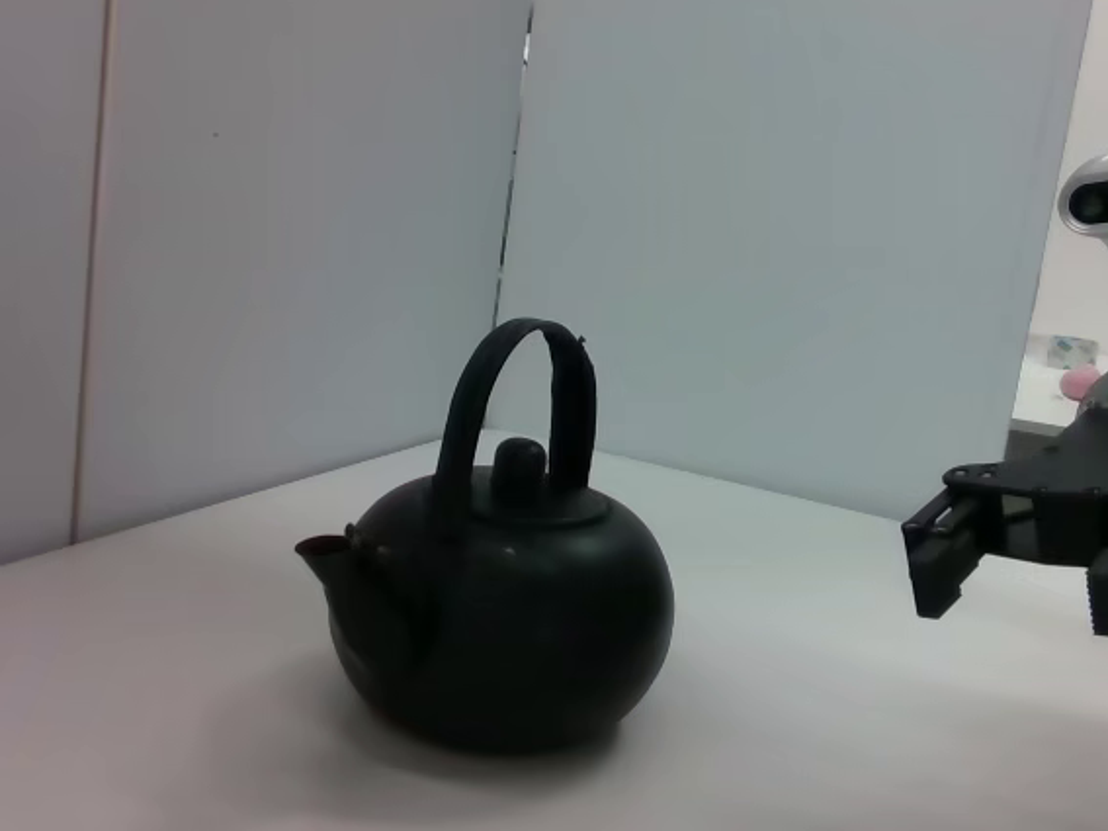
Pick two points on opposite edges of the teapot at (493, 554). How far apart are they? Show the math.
True span ≈ 12.0 cm
Opposite edges: (328, 616), (621, 507)
Apparent span = √((621 - 328)² + (616 - 507)²) = 313 px
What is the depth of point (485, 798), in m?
0.411
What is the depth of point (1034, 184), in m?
0.801
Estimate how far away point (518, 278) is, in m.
0.952
